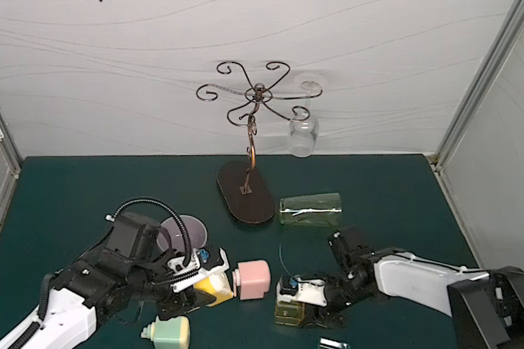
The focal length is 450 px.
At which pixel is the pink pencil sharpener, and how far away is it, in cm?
(253, 279), 91.4 cm
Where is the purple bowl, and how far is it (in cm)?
(169, 230), 101.4 cm
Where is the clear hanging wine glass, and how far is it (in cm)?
(301, 130), 99.8 cm
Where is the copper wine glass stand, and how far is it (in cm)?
(246, 194), 114.8 cm
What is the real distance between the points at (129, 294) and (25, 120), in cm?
75.7
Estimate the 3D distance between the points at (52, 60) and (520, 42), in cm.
104.8
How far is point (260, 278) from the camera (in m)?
0.921
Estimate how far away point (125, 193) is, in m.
1.162
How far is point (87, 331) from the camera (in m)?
0.546
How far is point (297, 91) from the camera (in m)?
0.930
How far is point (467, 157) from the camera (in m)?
1.184
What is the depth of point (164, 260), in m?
0.732
